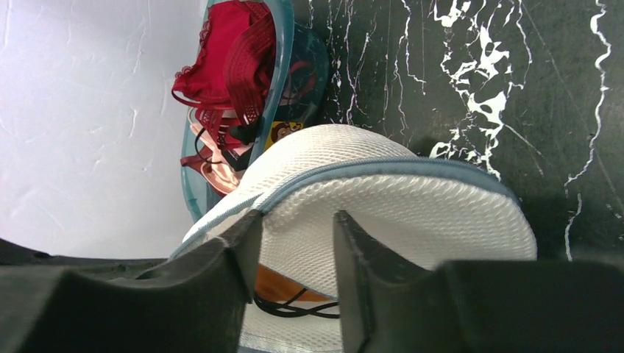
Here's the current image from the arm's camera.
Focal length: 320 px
To grasp the bag near x=434, y=207, the jaws have to slide right.
In the pointing direction, the distance still to close between the jaws and the teal basket near x=308, y=45 is twenty-five centimetres.
